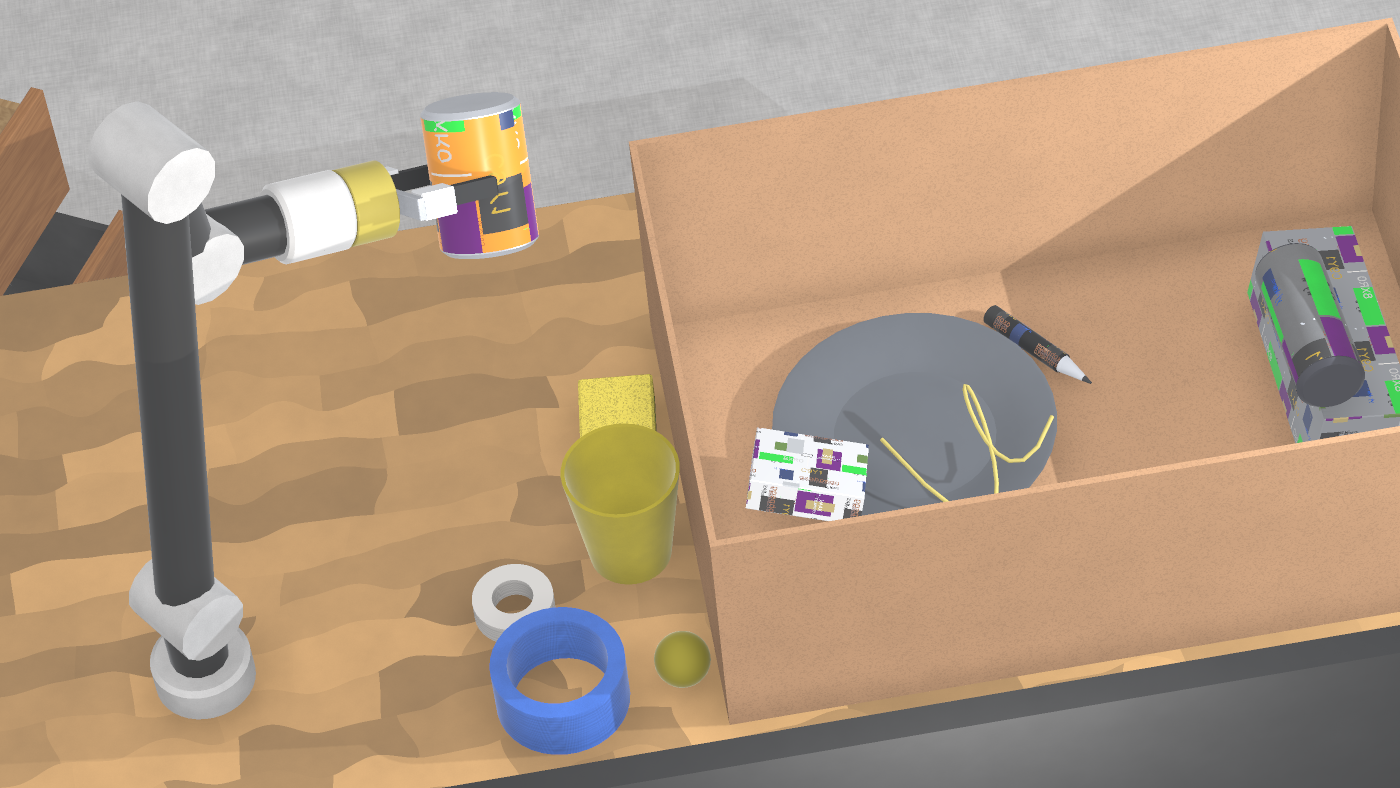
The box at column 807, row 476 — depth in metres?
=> 3.25
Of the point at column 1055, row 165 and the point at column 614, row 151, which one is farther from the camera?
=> point at column 614, row 151
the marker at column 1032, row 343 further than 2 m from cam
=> Yes.
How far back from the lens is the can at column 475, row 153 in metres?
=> 3.09
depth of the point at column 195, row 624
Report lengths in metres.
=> 3.13
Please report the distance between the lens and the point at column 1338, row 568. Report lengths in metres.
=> 3.15
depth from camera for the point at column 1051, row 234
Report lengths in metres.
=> 3.42
